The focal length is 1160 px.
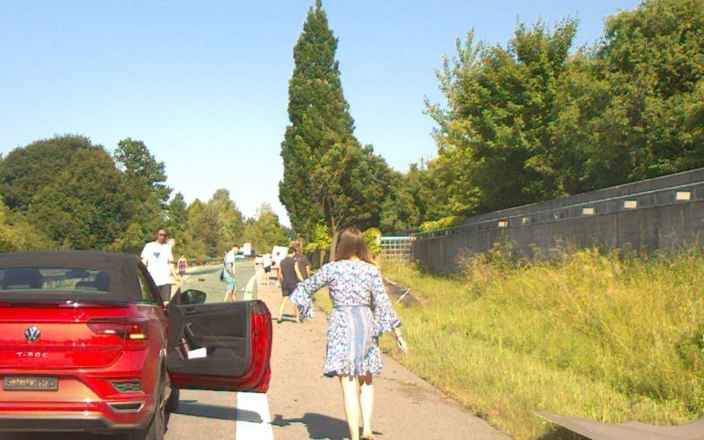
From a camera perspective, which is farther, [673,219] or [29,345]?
[673,219]

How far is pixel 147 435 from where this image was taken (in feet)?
28.2

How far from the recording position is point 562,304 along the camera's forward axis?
2131cm

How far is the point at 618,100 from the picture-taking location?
2309 centimetres

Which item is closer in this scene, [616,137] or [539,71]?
[616,137]

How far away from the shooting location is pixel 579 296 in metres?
20.7

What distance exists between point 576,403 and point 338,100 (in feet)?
186

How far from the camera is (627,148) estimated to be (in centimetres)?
2812

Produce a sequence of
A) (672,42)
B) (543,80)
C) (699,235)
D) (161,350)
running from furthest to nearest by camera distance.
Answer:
1. (543,80)
2. (672,42)
3. (699,235)
4. (161,350)

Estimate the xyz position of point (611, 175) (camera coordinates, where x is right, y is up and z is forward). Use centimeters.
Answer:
(604, 99, 2771)

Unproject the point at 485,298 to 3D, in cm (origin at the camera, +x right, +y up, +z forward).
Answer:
(309, -174, 2737)

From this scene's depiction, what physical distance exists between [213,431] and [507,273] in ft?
54.1

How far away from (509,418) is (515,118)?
68.6 ft

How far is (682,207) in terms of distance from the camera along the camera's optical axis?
19.9m

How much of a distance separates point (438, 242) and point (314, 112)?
24712 mm

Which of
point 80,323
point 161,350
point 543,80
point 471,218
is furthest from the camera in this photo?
point 471,218

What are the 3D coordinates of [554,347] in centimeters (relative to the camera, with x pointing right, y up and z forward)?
(314, -189, 1831)

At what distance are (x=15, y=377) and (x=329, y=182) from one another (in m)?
47.2

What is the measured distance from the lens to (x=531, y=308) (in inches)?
917

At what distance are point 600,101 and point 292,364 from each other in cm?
1053

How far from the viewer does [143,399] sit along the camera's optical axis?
26.9ft

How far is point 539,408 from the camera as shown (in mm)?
10813
